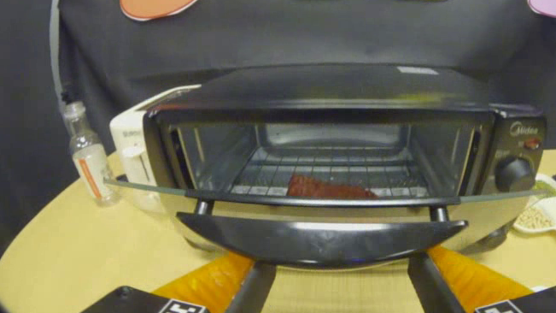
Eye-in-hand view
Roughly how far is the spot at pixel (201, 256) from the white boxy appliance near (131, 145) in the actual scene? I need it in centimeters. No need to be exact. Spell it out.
Eighteen centimetres
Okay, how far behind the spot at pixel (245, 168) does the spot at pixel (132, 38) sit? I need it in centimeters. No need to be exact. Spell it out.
Seventeen centimetres
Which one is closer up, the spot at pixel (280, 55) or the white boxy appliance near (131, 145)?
The white boxy appliance near (131, 145)
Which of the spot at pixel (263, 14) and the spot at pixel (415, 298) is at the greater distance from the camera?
The spot at pixel (263, 14)
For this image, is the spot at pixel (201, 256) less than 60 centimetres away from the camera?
Yes
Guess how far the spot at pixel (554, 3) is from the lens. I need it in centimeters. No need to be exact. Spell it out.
Twenty-nine centimetres
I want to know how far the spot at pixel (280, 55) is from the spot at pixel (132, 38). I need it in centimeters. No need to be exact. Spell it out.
Thirty-nine centimetres
